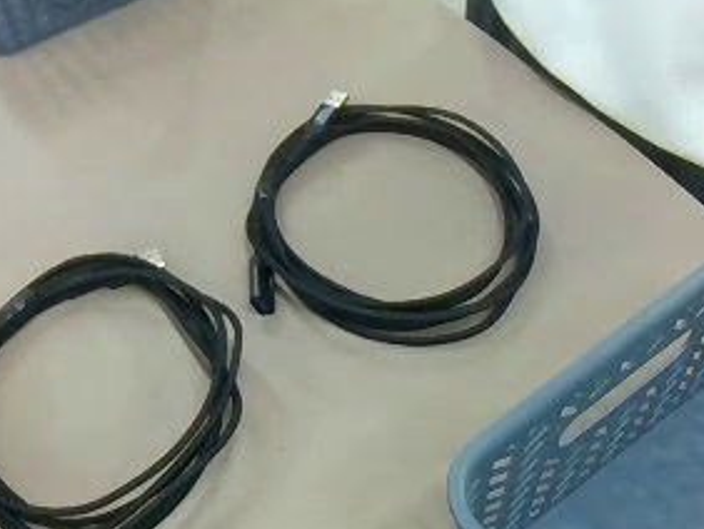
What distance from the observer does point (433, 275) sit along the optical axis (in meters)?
0.499

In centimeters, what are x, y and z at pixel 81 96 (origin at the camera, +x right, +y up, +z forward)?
(-18.3, 11.9, 59.5)

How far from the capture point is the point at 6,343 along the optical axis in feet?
1.542

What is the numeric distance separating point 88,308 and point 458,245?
21.0cm

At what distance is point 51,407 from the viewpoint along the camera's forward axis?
0.446 metres

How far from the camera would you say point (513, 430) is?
0.302 m

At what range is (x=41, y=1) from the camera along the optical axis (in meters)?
0.609

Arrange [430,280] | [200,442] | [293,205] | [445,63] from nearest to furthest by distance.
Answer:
[200,442], [430,280], [293,205], [445,63]

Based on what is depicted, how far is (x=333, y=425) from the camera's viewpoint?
44.0 centimetres

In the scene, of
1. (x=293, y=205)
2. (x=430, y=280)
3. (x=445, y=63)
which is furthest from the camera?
(x=445, y=63)

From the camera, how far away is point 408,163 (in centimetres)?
55.2

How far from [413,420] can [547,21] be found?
0.295 metres

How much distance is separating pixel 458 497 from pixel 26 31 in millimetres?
497

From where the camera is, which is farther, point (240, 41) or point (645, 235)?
point (240, 41)

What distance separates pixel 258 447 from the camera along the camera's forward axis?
0.432 meters

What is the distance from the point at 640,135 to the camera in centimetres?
57.7

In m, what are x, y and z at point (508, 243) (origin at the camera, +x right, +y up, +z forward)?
(0.087, 0.013, 0.500)

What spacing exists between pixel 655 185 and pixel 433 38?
0.190m

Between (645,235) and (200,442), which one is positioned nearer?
(200,442)

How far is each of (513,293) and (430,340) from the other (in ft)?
0.172

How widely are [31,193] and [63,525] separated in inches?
9.01

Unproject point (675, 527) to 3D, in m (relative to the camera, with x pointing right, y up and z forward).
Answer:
(0.158, -0.123, 0.404)

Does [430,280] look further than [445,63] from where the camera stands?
No
